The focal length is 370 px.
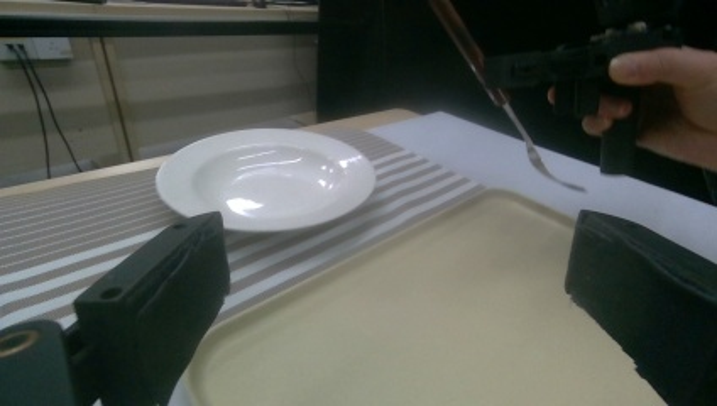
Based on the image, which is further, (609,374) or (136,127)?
(136,127)

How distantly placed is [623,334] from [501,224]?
322mm

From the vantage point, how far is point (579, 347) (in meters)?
0.255

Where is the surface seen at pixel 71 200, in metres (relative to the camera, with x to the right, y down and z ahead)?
(-0.282, -0.003, 0.357)

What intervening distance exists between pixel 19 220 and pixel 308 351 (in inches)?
11.61

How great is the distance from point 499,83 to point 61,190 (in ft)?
1.403

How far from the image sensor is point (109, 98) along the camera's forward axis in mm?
1292

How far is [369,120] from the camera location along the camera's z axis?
0.675m

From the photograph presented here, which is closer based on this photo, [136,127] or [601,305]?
[601,305]

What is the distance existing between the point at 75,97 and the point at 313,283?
137.8 cm

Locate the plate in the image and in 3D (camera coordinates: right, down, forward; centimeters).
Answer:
(266, 173), at (-10.6, -3.5, 42.2)

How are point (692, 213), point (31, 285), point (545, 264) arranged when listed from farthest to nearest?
point (692, 213), point (545, 264), point (31, 285)

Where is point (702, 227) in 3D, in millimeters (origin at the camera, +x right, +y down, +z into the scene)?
(392, 28, 416)

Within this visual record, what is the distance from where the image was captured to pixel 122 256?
29.8 centimetres

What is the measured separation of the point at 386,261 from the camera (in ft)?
1.040

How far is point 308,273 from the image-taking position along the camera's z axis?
30.1 centimetres

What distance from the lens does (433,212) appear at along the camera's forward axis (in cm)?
39.9

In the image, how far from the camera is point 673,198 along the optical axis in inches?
18.61
